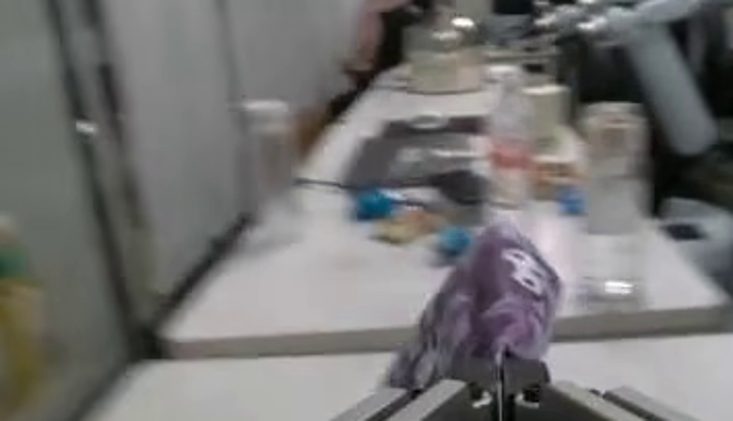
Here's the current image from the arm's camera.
What distance is the point at x=585, y=217 from the camera at, in feet? A rough figure will do. Return JSON.
=> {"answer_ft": 2}
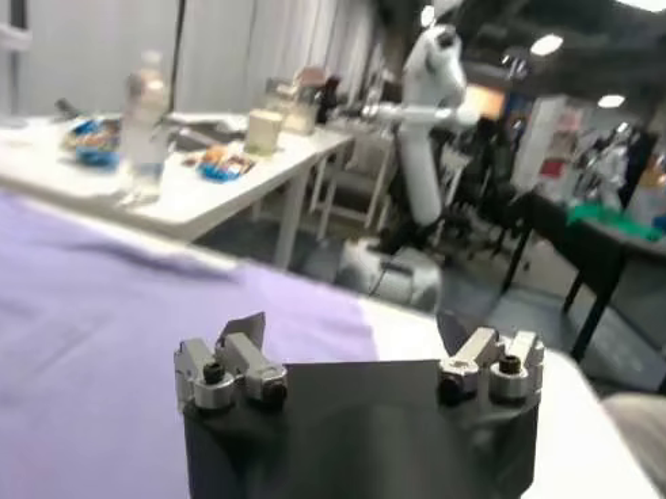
What distance is the point at x=402, y=40 from the camera at, in feet? A rough figure will do. Return JSON.
=> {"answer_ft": 15}
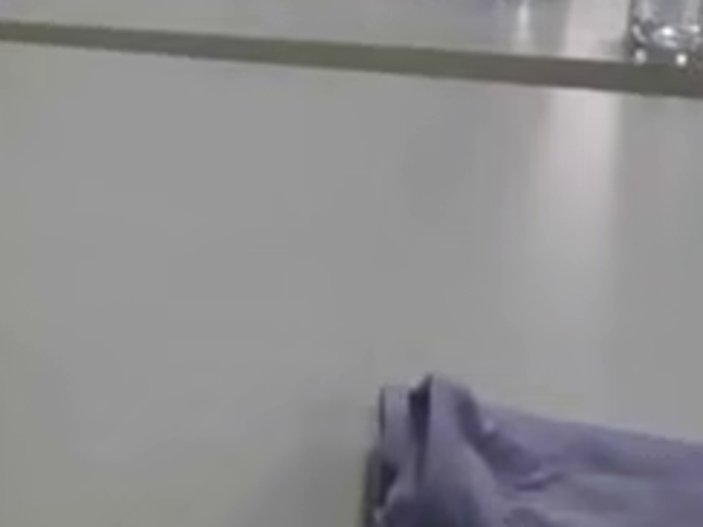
What distance is the point at x=328, y=343 from the camera at, in feet? A rough figure will do. Return JSON.
=> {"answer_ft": 1}
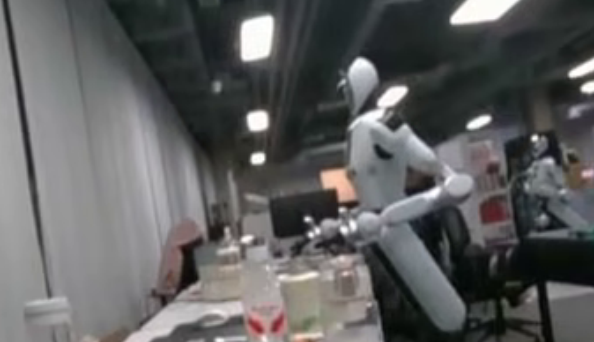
What distance is the point at x=74, y=300 from the camera at, in feet? A rough figure will do. Return JSON.
=> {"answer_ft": 11}
